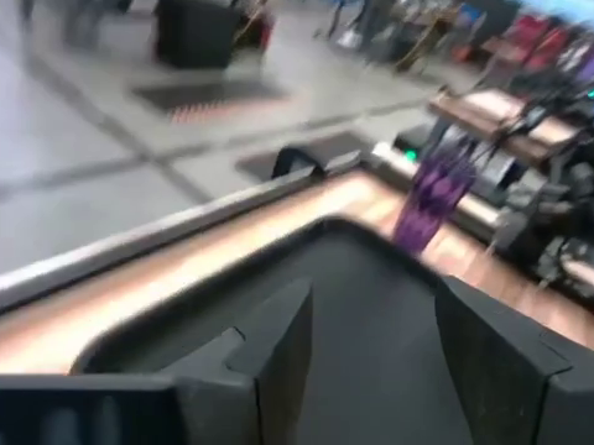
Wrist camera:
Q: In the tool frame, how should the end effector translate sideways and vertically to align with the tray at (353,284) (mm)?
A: right by 1 millimetre, down by 200 millimetres
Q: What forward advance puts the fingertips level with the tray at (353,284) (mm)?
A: roughly 378 millimetres
